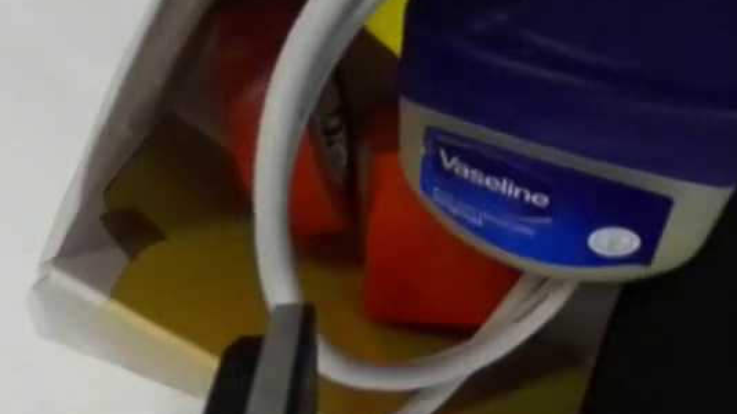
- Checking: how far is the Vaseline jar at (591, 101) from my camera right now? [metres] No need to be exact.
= 0.17
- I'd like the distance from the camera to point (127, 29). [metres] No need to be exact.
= 0.28
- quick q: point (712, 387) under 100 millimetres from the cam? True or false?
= false
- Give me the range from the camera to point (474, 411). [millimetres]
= 250
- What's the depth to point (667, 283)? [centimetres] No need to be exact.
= 22
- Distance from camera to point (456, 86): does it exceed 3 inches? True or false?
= true
